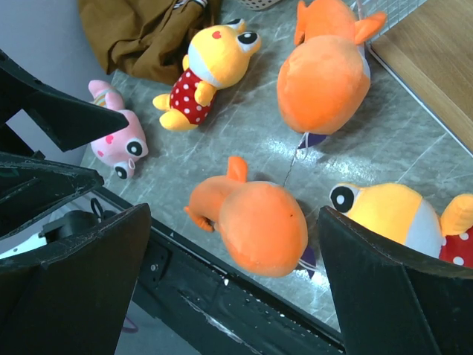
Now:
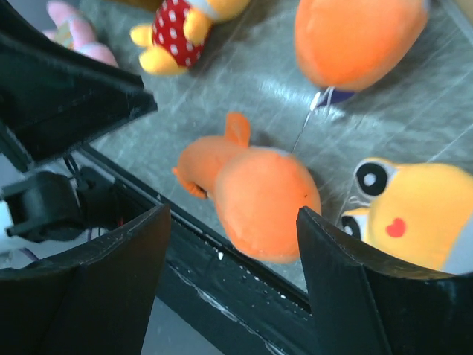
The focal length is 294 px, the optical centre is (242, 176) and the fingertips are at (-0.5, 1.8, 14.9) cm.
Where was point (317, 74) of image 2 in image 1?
[295, 123]
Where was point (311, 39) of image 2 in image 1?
[288, 97]
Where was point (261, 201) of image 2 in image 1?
[256, 220]
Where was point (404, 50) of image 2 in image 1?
[358, 103]
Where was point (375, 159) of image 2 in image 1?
[343, 184]
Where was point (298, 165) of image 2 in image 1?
[285, 192]
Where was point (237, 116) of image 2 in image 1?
[237, 159]
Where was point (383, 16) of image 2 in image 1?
[336, 80]
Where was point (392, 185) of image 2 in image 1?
[357, 202]
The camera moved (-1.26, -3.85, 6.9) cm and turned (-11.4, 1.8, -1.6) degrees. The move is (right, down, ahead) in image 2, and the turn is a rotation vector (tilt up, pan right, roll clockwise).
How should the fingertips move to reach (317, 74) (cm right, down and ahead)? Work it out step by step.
In image 1: (295, 123)
Lens distortion: small
Corrected for the turn = (295, 123) rotated by (11.4, -1.8, 1.6) degrees = (291, 61)
Parallax in x = 291 - 317 = -26 px
Pixels from centre = 291 - 242 = 49 px
Depth = (focal length · move right - pixels from centre · move ahead) / parallax = (294 · (-1.26) - 49 · 6.9) / (-26) = (-370.44 - 338.1) / (-26) = -708.54 / (-26) = 27.3 cm
Right of the camera = (x - centre x) · depth / focal length = (317 - 242) · 27.3 / 294 = 7.0 cm
Down from the camera = (y - centre y) · depth / focal length = (74 - 176) · 27.3 / 294 = -9.5 cm
From the fingertips = (right, down, depth) - fingertips = (7.0, -9.5, 27.3) - (-0.5, 1.8, 14.9) = (7.5, -11.3, 12.4) cm
Between the fingers? no
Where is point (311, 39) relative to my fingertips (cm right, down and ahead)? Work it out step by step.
In image 1: (288, 97)
Lens distortion: small
Corrected for the turn = (288, 97) rotated by (11.4, -1.8, 1.6) degrees = (285, 32)
Parallax in x = 285 - 311 = -26 px
Pixels from centre = 285 - 242 = 43 px
Depth = (focal length · move right - pixels from centre · move ahead) / parallax = (294 · (-1.26) - 43 · 6.9) / (-26) = (-370.44 - 296.7) / (-26) = -667.14 / (-26) = 25.7 cm
Right of the camera ≈ 6.2 cm
Down from the camera ≈ -12.1 cm
From the fingertips = (right, down, depth) - fingertips = (6.2, -12.1, 25.7) - (-0.5, 1.8, 14.9) = (6.7, -13.9, 10.8) cm
Between the fingers? no
